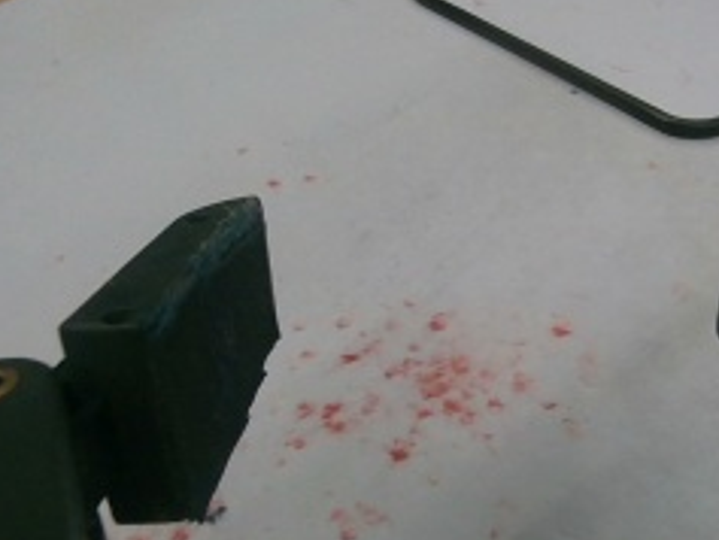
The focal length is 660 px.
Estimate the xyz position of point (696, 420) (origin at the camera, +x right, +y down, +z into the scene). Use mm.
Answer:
(76, 34, 138)

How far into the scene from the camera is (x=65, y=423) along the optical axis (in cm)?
7.2

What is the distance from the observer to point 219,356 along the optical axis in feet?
0.308

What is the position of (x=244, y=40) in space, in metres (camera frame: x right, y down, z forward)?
(-0.047, -0.096, 0.289)

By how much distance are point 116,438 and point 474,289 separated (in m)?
0.114

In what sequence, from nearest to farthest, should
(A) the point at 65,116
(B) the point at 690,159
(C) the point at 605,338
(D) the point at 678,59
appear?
(C) the point at 605,338 → (B) the point at 690,159 → (D) the point at 678,59 → (A) the point at 65,116

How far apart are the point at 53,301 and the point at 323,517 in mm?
117

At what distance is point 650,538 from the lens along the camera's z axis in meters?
0.126

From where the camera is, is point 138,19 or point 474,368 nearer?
point 474,368

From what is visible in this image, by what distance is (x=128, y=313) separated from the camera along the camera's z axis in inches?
3.17

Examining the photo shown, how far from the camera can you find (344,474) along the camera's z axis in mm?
155

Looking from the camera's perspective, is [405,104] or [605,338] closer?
[605,338]

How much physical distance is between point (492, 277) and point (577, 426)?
0.049 m

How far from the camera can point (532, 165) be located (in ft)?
0.658

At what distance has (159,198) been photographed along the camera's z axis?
236 mm

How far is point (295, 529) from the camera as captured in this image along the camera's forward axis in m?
0.150

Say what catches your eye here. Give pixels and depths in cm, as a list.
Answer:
- whiteboard (668,10): 22.6 cm

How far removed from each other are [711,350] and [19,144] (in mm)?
259
